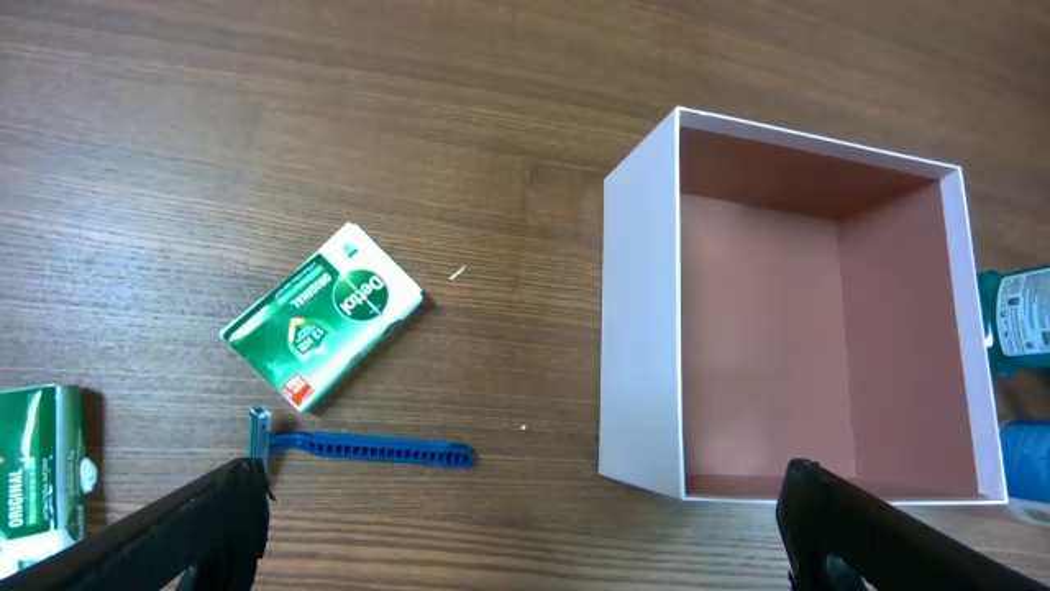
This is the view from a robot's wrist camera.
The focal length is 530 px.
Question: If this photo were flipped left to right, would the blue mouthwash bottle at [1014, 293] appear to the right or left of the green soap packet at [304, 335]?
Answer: Left.

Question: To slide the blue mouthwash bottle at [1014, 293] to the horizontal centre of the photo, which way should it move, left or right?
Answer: Left.

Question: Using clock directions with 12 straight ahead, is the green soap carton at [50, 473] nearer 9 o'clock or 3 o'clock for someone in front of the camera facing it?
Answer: 3 o'clock.

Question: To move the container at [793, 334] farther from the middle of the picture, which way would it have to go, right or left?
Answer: Right.

